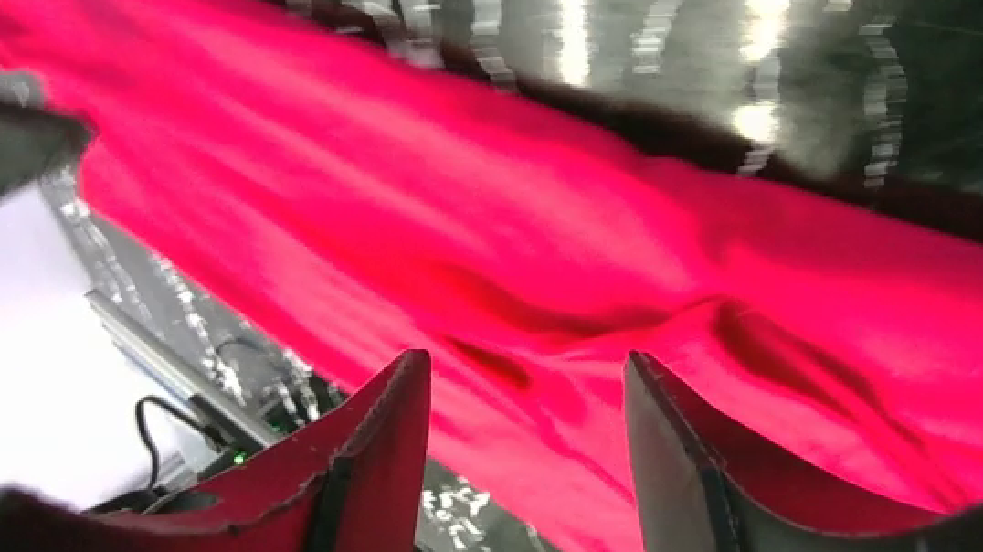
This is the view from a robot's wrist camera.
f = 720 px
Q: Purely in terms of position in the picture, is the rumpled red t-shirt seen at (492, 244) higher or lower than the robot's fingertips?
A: Higher
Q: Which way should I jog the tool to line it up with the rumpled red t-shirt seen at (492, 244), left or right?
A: Left
